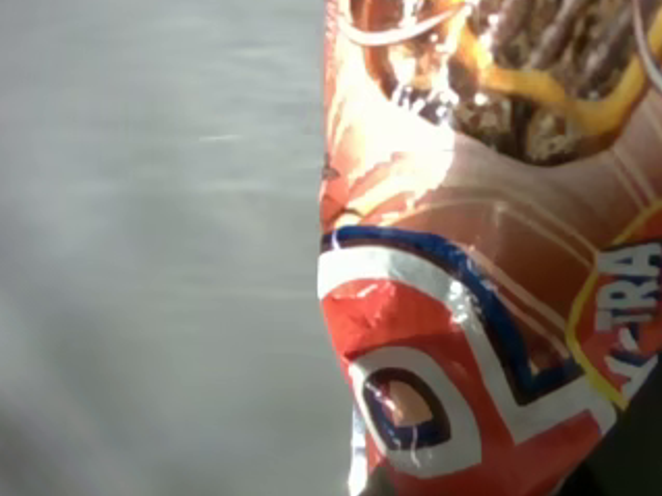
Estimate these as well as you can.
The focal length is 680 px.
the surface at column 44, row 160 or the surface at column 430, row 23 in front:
the surface at column 430, row 23
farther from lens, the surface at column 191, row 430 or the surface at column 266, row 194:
the surface at column 191, row 430
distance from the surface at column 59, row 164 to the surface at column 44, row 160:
2 mm
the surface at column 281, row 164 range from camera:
85 mm
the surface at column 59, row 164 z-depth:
97 mm
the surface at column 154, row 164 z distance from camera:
91 mm
